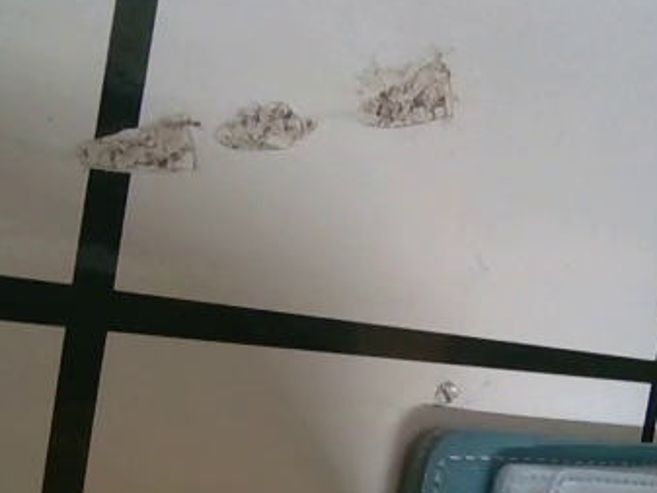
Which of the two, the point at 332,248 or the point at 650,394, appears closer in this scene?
the point at 332,248

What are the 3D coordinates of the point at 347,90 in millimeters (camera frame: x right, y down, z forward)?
(2, -17, 89)

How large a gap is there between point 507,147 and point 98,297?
58mm

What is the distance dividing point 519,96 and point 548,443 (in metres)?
0.050

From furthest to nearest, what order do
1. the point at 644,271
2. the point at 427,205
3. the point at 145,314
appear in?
1. the point at 644,271
2. the point at 427,205
3. the point at 145,314

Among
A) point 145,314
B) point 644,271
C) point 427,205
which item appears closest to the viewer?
point 145,314

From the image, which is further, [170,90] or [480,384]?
[480,384]

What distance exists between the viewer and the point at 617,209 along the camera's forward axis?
0.393 ft

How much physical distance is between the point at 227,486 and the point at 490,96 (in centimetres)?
5.9

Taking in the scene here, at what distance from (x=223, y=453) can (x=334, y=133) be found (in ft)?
0.123

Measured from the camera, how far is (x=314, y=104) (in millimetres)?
87

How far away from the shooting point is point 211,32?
0.079 metres

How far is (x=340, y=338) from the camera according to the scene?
0.090 m

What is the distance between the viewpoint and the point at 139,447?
77 millimetres

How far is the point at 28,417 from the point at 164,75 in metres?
0.035

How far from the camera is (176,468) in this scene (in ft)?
0.259

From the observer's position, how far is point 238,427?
8.3 cm

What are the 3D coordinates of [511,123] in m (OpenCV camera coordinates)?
(0.025, -0.016, 0.105)

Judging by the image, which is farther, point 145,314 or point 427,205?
point 427,205

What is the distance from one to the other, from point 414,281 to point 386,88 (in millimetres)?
24

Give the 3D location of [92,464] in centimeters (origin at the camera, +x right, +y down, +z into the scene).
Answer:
(-2.3, 2.1, 7.4)

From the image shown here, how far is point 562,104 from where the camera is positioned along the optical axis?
0.363 ft

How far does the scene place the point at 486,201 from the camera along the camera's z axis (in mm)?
103
